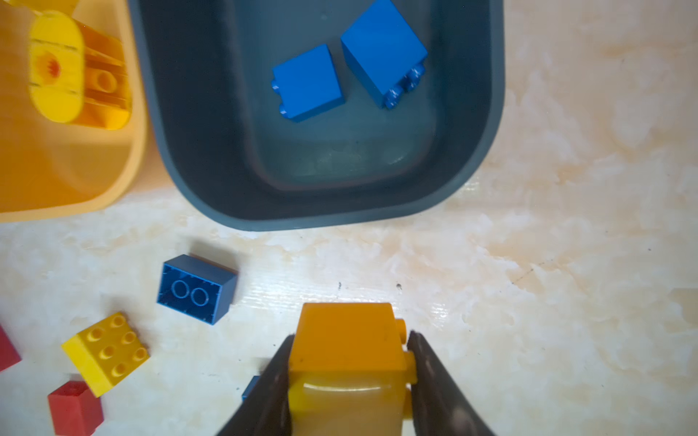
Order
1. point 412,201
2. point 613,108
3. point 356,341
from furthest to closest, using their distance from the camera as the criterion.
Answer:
point 613,108 → point 412,201 → point 356,341

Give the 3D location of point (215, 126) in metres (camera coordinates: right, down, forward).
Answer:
(-0.086, -0.048, 0.154)

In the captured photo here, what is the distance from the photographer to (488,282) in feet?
0.58

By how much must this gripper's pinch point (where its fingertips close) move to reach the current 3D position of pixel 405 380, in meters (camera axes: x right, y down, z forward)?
(0.018, 0.000, -0.018)

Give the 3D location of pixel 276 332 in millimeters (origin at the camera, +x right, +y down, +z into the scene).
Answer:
(-62, 96, 203)

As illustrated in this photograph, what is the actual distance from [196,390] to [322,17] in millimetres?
302

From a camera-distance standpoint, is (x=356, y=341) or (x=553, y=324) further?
(x=553, y=324)

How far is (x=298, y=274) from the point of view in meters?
0.19

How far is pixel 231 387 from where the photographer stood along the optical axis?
0.21 metres

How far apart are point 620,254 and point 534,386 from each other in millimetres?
108

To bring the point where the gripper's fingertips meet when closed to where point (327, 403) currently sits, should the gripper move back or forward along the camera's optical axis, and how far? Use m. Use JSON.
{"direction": "back", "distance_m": 0.019}

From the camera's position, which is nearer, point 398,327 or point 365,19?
point 398,327

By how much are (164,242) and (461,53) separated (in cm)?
24.8

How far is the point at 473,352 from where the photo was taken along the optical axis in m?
0.19

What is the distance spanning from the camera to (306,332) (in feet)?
0.29

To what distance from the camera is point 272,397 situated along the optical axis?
0.213ft

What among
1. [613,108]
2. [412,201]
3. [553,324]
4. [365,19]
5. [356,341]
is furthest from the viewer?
[553,324]

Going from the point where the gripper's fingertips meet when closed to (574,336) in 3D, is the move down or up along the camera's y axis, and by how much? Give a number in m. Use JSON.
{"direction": "down", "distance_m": 0.036}

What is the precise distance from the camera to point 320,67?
154 mm

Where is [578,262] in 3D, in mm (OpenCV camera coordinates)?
(157, 35, 170)

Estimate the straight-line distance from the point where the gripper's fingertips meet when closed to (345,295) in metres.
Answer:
0.10

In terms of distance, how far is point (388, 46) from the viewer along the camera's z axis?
0.439 ft

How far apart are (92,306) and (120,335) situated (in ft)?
0.14

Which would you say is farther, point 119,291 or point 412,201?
point 119,291

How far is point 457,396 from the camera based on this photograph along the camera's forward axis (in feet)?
0.21

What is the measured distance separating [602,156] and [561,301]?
0.10 metres

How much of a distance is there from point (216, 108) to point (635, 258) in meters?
0.29
